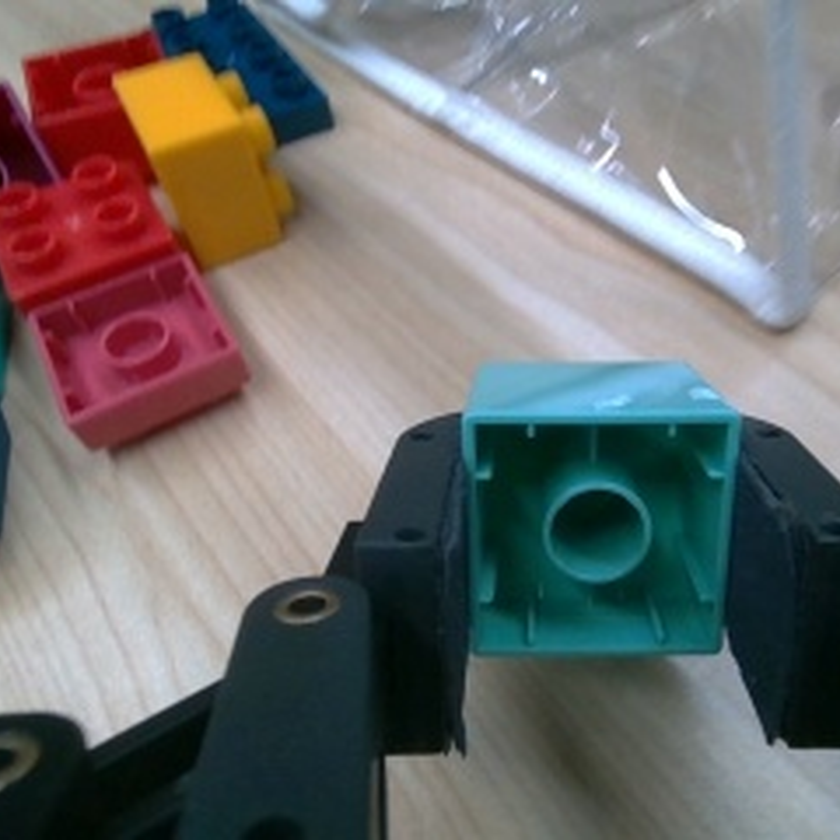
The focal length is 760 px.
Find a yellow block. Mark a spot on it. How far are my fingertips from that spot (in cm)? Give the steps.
Where the fingertips would meet: pixel (587, 464), depth ≈ 11.2 cm
Yellow block: pixel (201, 127), depth ≈ 15.1 cm
Ahead = object depth - fingertip depth = 15.1 - 11.2 = 3.9 cm
Right of the fingertips ≈ -7.4 cm
Down from the fingertips ≈ -6.5 cm
Straight-line distance = √(ahead² + right² + down²) = √(3.9² + (-7.4)² + (-6.5)²) = 10.6 cm
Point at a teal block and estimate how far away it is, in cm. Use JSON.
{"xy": [596, 442], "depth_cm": 8.6}
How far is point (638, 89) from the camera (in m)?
0.211
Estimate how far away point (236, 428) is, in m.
0.147
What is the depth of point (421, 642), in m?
0.069
